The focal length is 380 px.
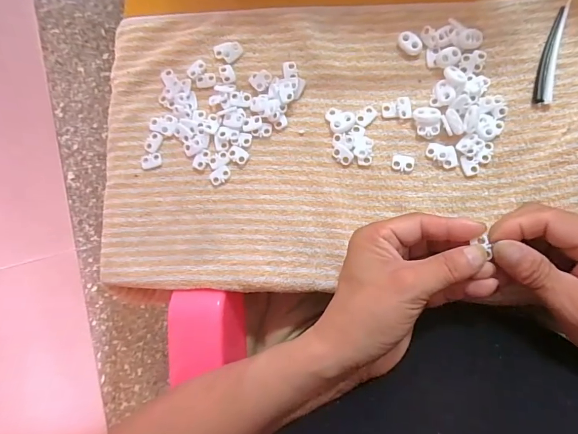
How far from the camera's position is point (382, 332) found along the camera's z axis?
0.228m

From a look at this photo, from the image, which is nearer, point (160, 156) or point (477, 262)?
point (477, 262)

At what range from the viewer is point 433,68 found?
0.314m

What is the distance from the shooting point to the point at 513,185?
294 millimetres

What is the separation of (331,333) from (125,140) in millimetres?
256

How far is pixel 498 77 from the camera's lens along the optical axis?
0.304m

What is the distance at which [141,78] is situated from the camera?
0.362 metres

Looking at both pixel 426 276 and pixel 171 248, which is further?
pixel 171 248

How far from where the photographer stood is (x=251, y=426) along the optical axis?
257 mm

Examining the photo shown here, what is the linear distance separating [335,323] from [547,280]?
0.138m

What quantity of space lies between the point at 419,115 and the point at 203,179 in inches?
7.61

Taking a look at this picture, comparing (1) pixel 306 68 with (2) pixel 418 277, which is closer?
(2) pixel 418 277

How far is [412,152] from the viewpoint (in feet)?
1.026

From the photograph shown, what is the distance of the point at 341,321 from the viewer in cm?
23.4

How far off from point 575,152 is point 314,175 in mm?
209

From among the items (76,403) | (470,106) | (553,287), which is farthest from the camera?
(76,403)

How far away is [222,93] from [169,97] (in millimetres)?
50

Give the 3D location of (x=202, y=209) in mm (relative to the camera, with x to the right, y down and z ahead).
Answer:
(-75, -6, 341)

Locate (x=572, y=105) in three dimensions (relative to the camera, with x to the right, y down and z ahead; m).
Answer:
(0.232, -0.091, 0.291)

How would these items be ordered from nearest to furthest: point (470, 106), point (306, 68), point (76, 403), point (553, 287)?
1. point (553, 287)
2. point (470, 106)
3. point (306, 68)
4. point (76, 403)

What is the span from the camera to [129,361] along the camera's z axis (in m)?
0.874

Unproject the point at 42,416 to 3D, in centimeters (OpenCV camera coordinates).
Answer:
(-77.7, 63.3, 127.9)
